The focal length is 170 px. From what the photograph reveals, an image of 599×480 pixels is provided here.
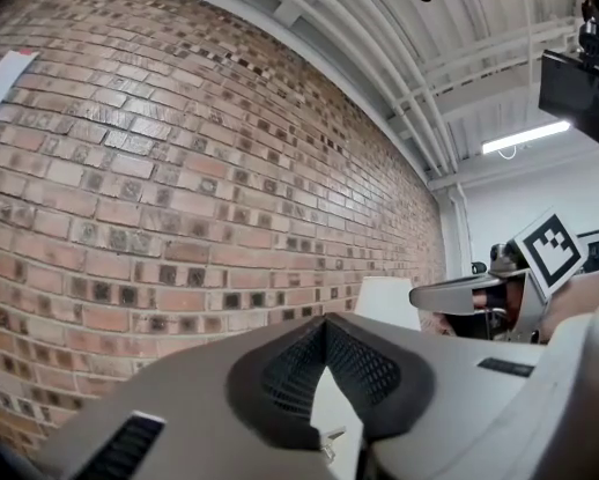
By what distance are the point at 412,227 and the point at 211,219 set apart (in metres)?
1.56

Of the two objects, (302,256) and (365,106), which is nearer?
(302,256)

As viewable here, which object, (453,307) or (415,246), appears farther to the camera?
(415,246)

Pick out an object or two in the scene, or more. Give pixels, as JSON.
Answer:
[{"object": "clip", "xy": [331, 437]}]

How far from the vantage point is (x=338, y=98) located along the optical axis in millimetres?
883

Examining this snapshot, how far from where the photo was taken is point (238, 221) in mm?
483

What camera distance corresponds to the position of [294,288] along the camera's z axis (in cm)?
57.3

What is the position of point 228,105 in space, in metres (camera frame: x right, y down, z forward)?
(-0.246, -0.438, 0.471)

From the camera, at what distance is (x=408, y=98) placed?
0.96 metres

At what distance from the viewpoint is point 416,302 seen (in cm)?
16.1

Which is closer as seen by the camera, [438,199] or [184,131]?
[184,131]

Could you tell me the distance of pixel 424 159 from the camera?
7.133 feet

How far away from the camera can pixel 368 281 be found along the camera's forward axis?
46.2cm

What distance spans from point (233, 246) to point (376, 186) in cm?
94.0

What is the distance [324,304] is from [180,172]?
632 millimetres

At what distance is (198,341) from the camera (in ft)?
1.25

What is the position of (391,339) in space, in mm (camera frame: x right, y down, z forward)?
(41, 46, 68)

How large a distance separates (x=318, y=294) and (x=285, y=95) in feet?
2.77
